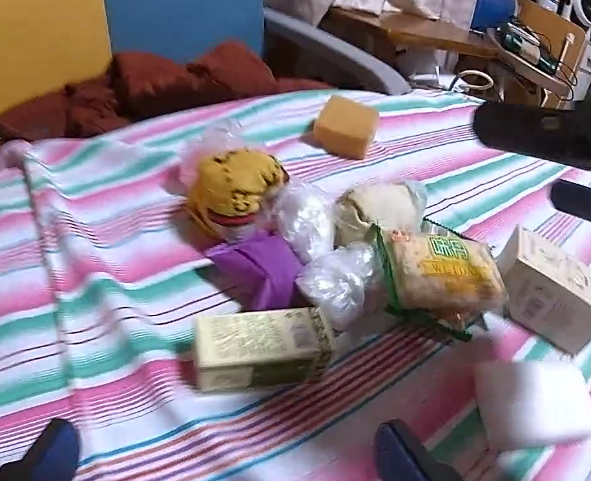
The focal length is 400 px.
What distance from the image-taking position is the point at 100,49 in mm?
700

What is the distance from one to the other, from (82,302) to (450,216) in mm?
315

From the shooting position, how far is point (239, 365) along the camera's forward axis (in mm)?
184

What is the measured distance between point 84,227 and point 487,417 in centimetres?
30.3

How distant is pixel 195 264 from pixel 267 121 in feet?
0.672

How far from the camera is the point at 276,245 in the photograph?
251mm

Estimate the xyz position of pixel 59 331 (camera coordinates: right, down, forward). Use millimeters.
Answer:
(-140, 51, 201)

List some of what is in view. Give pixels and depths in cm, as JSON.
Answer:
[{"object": "striped tablecloth", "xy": [119, 257], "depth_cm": 25.3}, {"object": "white foam block", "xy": [532, 406], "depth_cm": 20.0}, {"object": "yellow patterned pouch", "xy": [235, 185], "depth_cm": 23.9}, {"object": "pale printed box", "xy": [555, 289], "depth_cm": 24.5}, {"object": "green-and-cream carton", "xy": [261, 350], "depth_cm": 18.8}, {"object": "purple wrapper", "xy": [258, 266], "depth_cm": 23.3}]

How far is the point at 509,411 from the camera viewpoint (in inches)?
7.84

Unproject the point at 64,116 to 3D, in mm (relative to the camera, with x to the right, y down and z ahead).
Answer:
(-401, -243, 611)

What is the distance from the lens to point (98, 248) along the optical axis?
9.92 inches

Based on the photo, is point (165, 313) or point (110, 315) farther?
point (165, 313)

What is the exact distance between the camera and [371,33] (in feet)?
2.795

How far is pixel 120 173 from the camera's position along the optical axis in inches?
12.59

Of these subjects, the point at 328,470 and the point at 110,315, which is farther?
the point at 110,315

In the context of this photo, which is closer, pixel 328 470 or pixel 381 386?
pixel 328 470

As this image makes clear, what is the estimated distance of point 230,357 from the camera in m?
0.183

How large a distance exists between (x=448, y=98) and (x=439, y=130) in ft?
0.441
